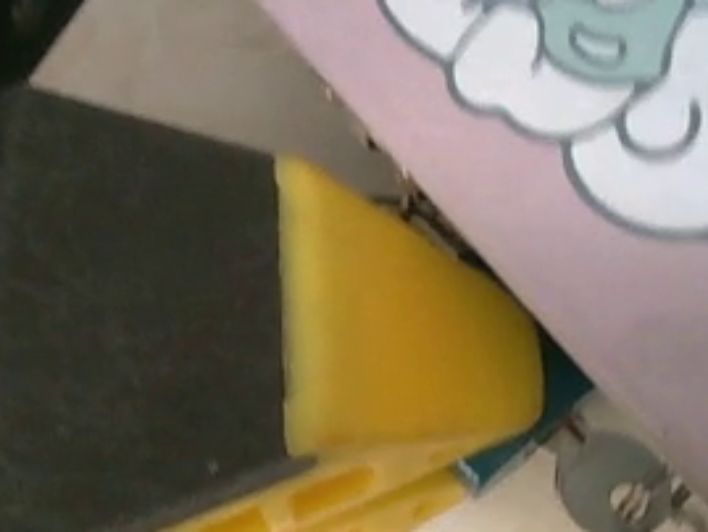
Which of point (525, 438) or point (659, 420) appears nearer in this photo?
point (659, 420)

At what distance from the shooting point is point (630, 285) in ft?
0.324

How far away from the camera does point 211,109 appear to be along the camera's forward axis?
234mm

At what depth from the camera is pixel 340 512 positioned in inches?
4.53

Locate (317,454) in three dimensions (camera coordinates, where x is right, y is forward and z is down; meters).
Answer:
(-0.003, 0.095, 0.017)

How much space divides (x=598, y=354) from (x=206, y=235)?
4.1cm

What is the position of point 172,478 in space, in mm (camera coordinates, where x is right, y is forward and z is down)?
(-16, 92, 19)

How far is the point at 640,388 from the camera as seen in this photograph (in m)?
0.098

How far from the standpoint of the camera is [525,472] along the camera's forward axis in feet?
0.581

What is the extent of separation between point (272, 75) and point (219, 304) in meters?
0.134

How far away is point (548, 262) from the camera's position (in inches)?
4.06

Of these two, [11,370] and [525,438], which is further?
[525,438]

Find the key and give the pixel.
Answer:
(611, 488)

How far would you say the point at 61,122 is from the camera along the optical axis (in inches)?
4.39

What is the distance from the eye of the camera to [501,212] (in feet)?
0.348
